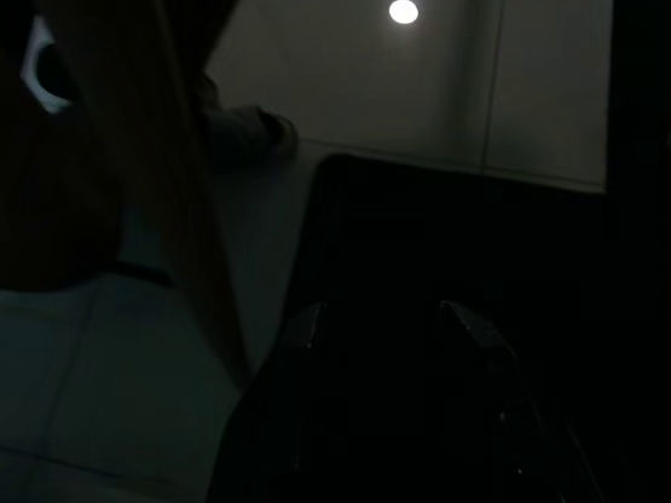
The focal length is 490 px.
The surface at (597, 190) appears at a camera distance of 79.7 cm.
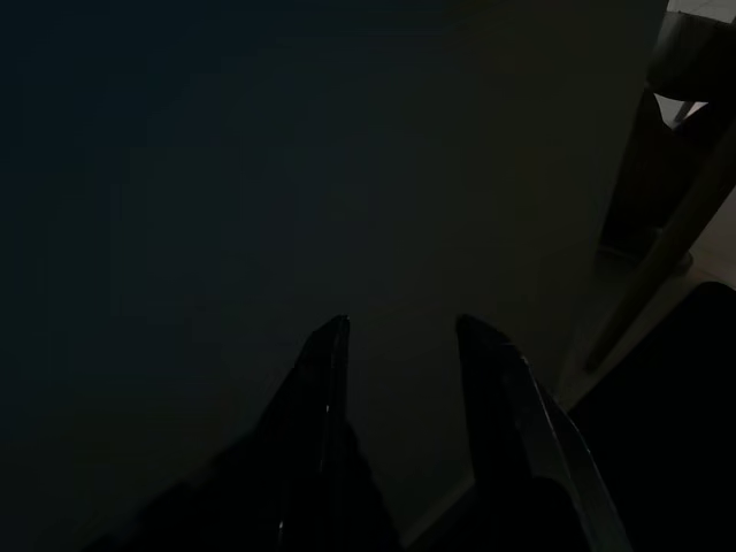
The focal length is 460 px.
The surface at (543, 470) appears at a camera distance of 6.5 cm.
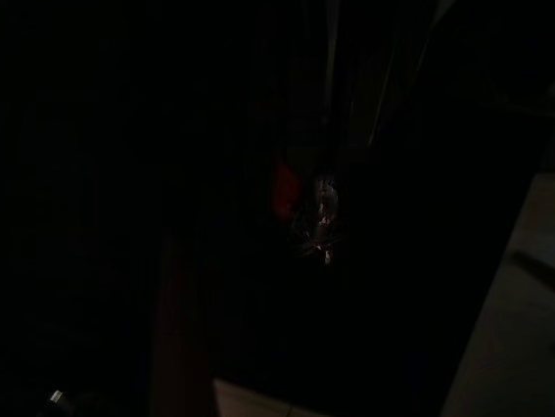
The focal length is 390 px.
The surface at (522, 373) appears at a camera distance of 77.7 cm.
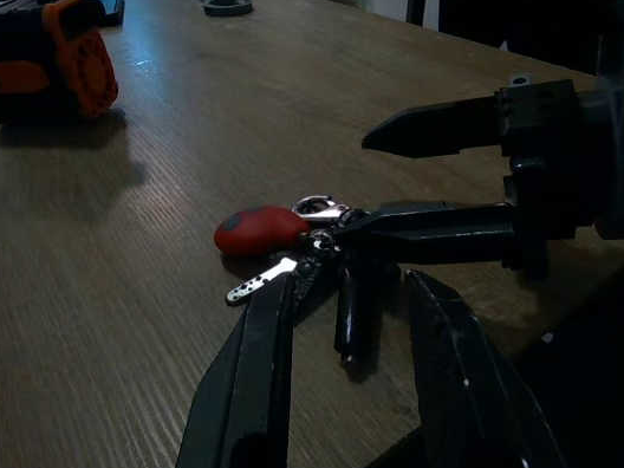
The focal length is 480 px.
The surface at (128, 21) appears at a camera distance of 62.5 cm.
